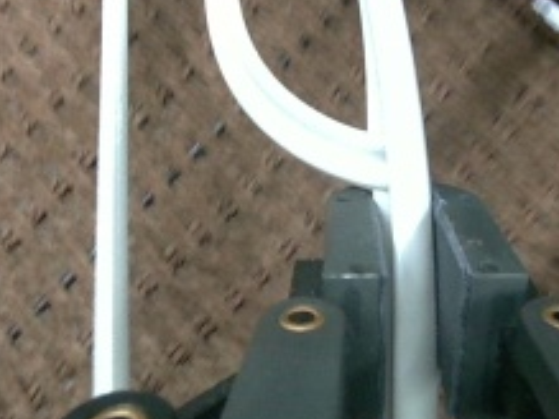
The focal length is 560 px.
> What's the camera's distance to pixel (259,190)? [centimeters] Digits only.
19.4
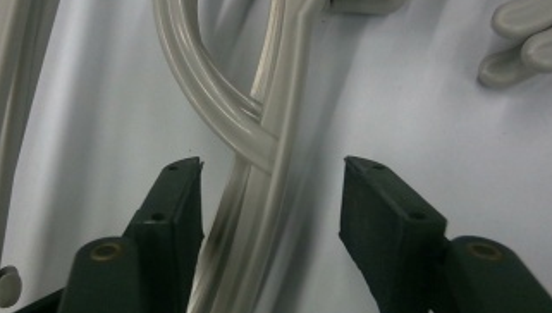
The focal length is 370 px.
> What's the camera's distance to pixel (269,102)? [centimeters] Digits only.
12.2
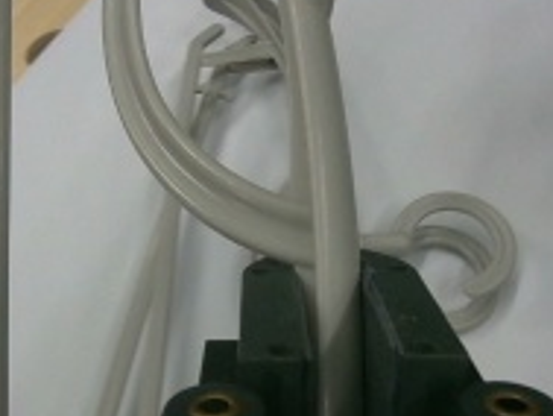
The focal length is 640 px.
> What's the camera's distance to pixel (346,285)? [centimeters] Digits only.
9.0
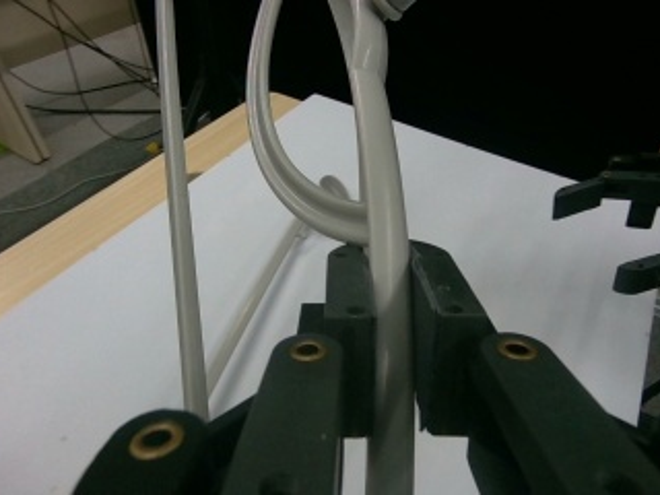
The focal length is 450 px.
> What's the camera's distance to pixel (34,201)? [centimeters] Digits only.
146.0
